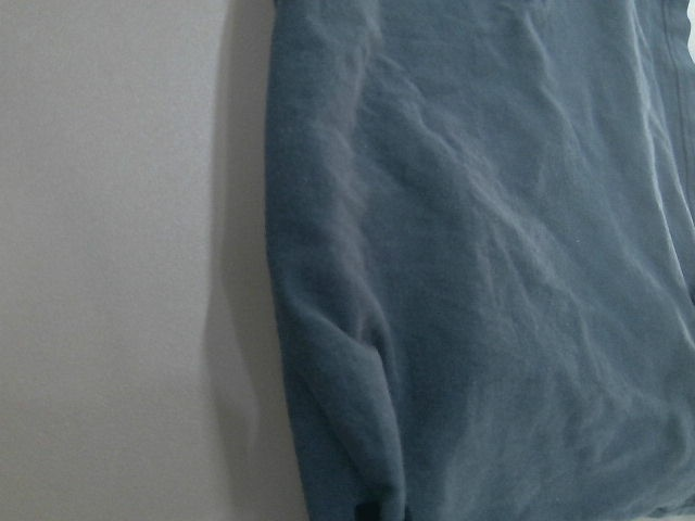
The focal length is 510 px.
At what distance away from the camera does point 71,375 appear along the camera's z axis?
0.132m

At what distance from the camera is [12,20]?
13.7 cm

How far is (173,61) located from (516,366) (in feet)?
0.538

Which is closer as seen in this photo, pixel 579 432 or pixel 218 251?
pixel 218 251

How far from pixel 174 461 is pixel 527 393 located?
13.3 cm

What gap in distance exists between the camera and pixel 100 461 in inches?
5.20

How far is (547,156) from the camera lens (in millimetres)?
251

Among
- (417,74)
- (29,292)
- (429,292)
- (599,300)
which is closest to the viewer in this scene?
(29,292)

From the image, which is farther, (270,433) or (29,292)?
(270,433)

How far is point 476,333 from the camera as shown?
0.186 m

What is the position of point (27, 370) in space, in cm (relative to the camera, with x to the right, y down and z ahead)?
(-8.1, 2.7, 12.7)

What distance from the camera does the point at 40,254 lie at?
13.2 cm

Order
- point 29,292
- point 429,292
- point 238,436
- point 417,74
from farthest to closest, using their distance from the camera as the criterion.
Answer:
point 417,74
point 429,292
point 238,436
point 29,292

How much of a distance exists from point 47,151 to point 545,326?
19.4 centimetres

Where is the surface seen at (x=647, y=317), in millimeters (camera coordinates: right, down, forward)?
(162, 29, 272)

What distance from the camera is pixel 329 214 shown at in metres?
0.167

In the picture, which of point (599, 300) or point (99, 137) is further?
point (599, 300)

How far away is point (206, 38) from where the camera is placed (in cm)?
16.8

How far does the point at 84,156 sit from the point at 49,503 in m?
0.091

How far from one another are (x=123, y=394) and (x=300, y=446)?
0.054 m

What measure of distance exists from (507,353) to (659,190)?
0.191m

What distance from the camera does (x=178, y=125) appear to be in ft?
0.517

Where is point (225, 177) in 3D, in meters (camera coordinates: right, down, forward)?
(-0.040, -0.028, 0.163)
